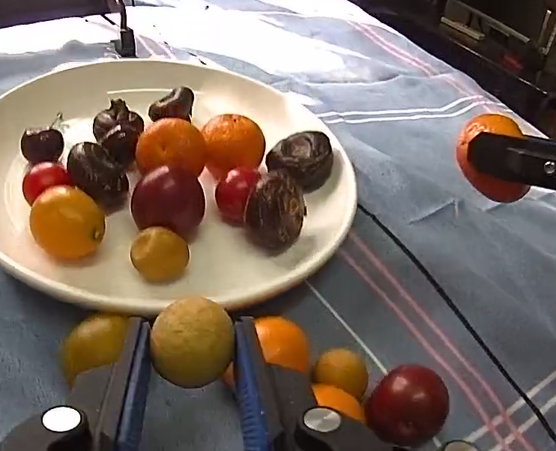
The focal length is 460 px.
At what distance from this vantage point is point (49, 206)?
20.8 cm

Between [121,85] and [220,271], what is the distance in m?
0.198

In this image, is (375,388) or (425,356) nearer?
(375,388)

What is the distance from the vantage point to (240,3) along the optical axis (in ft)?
2.196

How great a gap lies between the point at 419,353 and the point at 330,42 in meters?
0.477

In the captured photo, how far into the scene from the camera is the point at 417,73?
0.567 m

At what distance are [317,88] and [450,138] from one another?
0.496ft

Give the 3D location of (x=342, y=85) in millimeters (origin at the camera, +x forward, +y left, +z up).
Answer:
(495, -75, 153)

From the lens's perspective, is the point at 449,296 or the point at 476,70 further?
the point at 476,70

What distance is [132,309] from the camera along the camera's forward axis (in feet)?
0.607

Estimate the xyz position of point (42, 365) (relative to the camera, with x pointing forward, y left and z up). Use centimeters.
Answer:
(18.0, 10.3, -6.4)

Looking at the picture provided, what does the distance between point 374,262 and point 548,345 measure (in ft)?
0.438

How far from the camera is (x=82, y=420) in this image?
7.0 centimetres

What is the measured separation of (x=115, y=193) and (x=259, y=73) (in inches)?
10.93

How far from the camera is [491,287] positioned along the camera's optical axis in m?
0.291

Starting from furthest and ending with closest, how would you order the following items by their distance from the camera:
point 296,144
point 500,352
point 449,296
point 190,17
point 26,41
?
point 190,17 > point 26,41 > point 296,144 > point 449,296 > point 500,352

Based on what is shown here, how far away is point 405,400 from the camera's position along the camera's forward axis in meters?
0.186

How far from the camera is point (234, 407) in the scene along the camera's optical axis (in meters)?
0.195

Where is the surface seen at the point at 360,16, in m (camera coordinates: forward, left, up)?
(0.707, -0.148, 0.344)

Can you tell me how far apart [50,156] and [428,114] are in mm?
395

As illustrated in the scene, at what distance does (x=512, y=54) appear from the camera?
1.109 meters

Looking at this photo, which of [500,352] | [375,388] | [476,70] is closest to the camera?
[375,388]

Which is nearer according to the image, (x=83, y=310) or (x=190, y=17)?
(x=83, y=310)
